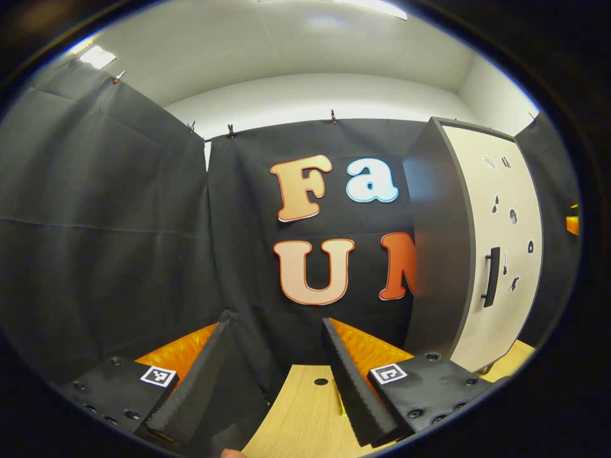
Give me the depth of the dark grey side panel @ (436, 248).
(A) 1053 millimeters
(B) 115 millimeters
(C) 503 millimeters
(D) 240 millimeters
-> C
Is pixel (408, 352) farther from the camera than pixel (240, 211)?
(A) No
(B) Yes
-> A
Depth estimate for pixel (323, 112), please.
(A) 953 millimeters
(B) 1539 millimeters
-> A
Depth of pixel (372, 161) from the viewer?
(A) 2659 millimeters
(B) 1536 millimeters
(C) 4603 millimeters
(D) 887 millimeters
-> D
How far apart are pixel (408, 352) and the dark grey side panel @ (436, 248) in real space, point to point?
(A) 726 millimeters
(B) 483 millimeters
-> B
Report the depth value at pixel (187, 151).
(A) 403 millimeters
(B) 733 millimeters
-> B
what's the gap in depth from pixel (109, 285) to pixel (189, 137)
(A) 927 millimeters
(B) 436 millimeters
(C) 1969 millimeters
-> B
Estimate how far pixel (109, 285) lies from pixel (189, 137) in the physical scene.
(A) 1685 millimeters
(B) 376 millimeters
(C) 796 millimeters
(D) 3568 millimeters
-> C
